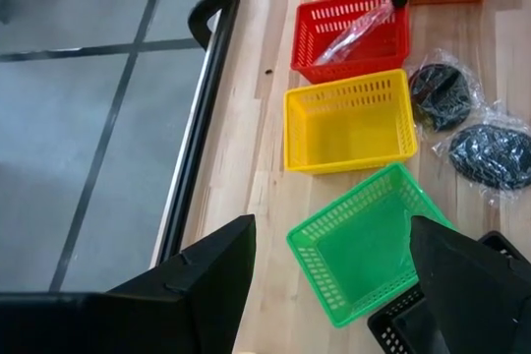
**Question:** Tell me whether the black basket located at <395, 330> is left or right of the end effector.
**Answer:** right

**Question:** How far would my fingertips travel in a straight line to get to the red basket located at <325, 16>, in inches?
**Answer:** 17.3

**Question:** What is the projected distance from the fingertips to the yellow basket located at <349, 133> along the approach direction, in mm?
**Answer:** 330

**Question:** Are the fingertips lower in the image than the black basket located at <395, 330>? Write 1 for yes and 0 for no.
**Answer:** 0

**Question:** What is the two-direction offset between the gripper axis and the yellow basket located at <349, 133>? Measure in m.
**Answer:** right by 0.049 / down by 0.031

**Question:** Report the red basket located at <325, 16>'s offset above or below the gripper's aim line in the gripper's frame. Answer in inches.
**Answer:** up by 4.8

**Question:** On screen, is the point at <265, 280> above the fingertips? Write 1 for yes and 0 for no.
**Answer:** 0

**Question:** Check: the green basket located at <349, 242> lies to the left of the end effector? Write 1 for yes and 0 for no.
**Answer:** 0

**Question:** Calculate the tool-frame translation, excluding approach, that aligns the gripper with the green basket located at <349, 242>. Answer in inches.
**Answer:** right by 1.7 / down by 5.8

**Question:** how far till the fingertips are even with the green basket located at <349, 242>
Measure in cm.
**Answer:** 24.3

